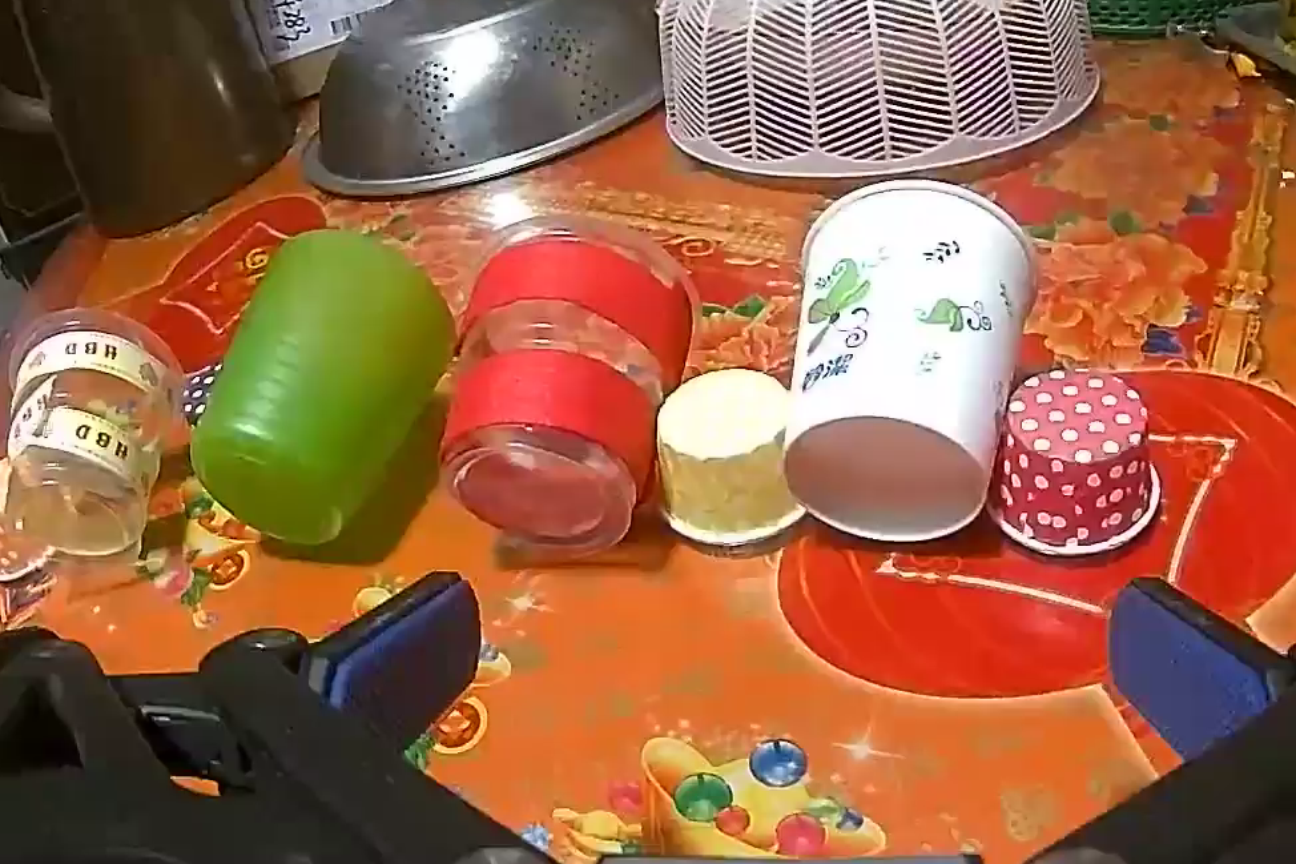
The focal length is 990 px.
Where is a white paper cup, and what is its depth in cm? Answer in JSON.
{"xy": [916, 273], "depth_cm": 25.5}
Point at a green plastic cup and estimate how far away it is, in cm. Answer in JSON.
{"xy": [339, 352], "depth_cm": 27.7}
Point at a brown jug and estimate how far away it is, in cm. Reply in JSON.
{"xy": [161, 105], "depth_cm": 50.6}
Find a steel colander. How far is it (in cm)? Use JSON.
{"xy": [502, 69], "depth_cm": 50.0}
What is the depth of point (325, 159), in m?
0.536
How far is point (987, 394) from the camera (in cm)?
24.2
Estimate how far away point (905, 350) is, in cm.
24.0
